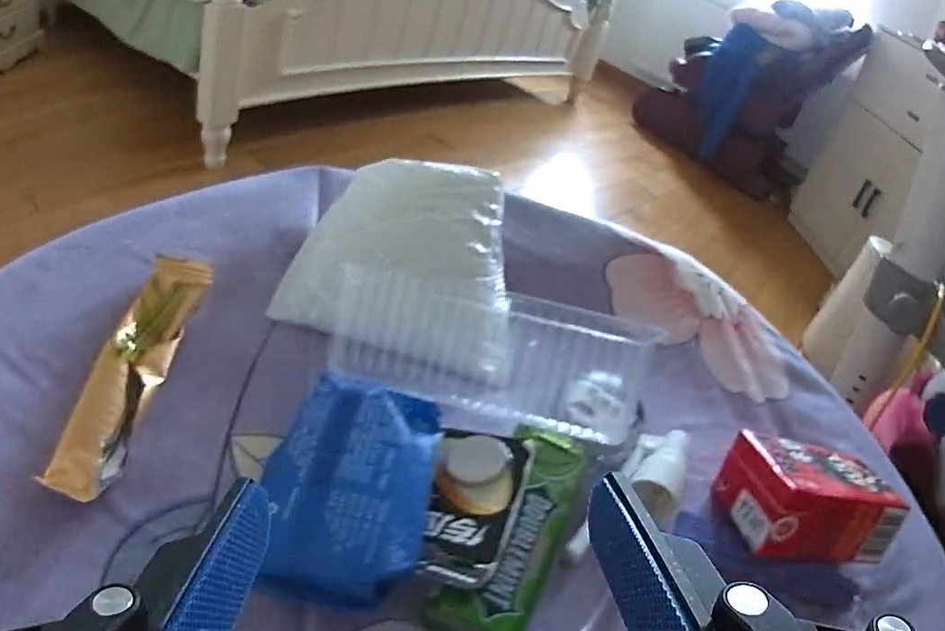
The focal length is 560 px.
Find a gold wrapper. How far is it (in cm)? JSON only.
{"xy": [133, 365], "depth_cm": 18.6}
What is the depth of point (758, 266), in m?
1.701
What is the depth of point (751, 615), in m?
0.064
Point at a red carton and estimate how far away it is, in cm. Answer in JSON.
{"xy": [798, 500], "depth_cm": 17.1}
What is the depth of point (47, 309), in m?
0.188
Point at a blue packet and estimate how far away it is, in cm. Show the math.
Pixel: (350, 480)
Edge pixels: (263, 479), (428, 505)
Size in the image = √((428 − 263)² + (505 − 479)²) = 167 px
True size ≈ 5.2 cm
Depth = focal length × true size ÷ size in the image = 560 × 5.2 ÷ 167 = 17.4 cm
